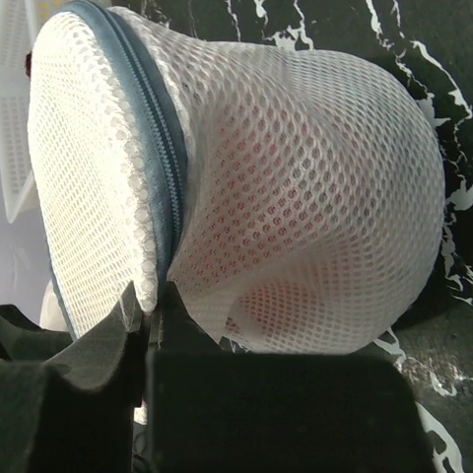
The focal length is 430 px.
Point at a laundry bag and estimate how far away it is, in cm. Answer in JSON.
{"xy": [236, 158], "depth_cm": 11.9}
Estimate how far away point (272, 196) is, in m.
0.125
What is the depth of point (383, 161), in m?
0.141
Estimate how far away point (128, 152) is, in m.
0.105
